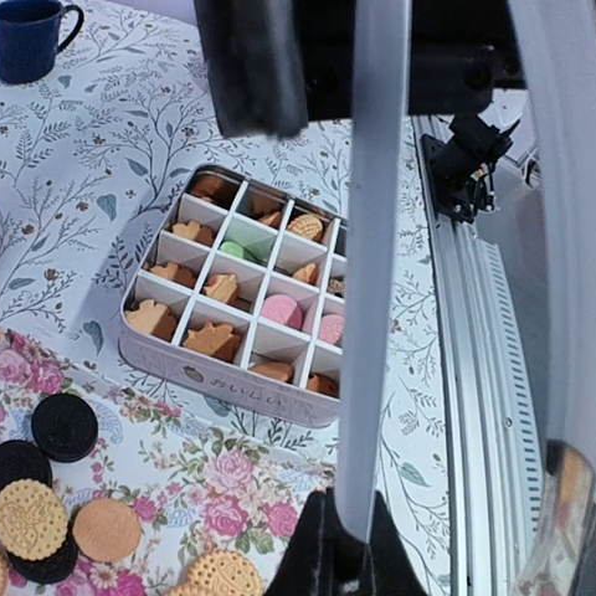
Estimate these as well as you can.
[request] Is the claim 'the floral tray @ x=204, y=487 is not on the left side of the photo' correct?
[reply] no
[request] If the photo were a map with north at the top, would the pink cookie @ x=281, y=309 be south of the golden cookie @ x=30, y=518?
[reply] no
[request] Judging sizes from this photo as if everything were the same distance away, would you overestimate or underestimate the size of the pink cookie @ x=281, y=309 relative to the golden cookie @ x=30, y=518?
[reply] underestimate
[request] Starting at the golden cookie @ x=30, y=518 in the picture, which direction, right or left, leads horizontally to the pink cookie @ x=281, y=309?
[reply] right
